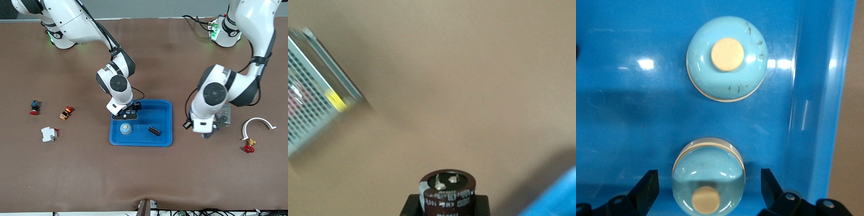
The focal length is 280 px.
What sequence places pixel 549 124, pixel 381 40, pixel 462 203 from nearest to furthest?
pixel 462 203
pixel 549 124
pixel 381 40

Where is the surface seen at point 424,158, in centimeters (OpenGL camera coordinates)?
(-0.9, -5.9, -32.6)

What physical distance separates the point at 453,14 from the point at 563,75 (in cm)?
13.5

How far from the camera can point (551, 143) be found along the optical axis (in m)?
0.30

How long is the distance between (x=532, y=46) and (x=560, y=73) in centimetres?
4.2

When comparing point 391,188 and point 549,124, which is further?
point 391,188

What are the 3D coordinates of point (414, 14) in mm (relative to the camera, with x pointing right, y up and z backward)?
(-18, 101, -306)

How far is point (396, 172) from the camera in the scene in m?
0.34

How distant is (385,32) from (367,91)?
69 millimetres

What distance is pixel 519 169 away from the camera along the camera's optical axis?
308 mm

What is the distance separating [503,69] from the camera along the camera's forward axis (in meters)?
0.30

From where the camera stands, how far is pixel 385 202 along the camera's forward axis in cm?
34.3

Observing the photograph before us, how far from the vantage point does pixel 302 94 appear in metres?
0.30

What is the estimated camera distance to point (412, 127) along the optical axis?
1.061 feet

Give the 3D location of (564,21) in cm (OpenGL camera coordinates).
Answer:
(13.9, 9.1, -27.8)

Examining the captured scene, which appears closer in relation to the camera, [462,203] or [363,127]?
[462,203]

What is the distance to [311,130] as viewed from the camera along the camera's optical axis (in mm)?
301

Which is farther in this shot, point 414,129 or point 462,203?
point 414,129

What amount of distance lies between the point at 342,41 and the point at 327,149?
12.8 centimetres

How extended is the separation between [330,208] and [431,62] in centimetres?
21.9

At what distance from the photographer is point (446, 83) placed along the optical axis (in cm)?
31.0

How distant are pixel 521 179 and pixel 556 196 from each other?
0.04m

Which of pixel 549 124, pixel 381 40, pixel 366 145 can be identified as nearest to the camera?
pixel 549 124
